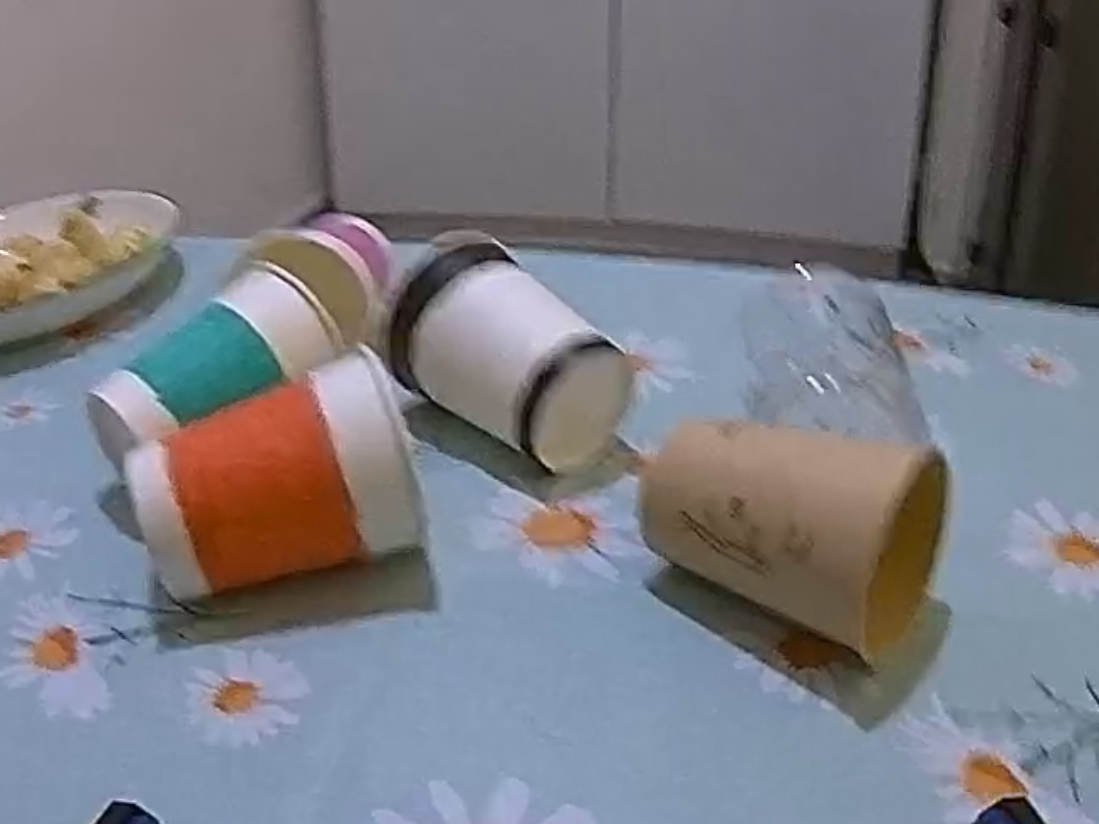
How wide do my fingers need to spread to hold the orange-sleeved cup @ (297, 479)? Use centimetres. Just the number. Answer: 5.9
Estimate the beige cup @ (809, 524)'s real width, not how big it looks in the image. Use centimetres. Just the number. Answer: 5.7
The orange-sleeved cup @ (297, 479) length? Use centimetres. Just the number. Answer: 9.3
